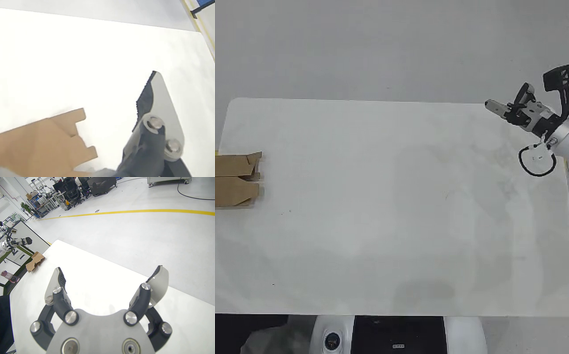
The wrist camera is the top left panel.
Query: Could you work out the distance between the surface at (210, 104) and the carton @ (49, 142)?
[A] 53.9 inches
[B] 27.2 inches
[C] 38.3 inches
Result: B
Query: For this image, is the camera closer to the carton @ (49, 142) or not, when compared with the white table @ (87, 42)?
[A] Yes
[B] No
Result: A
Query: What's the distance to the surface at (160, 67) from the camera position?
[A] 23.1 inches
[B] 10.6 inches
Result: A
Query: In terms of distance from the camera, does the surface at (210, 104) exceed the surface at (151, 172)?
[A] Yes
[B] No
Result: A
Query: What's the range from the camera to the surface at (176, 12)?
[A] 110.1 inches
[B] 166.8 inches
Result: A
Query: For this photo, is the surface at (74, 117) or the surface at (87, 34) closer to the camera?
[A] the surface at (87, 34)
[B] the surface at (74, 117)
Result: B
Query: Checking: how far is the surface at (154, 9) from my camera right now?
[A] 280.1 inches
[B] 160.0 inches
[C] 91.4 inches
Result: C
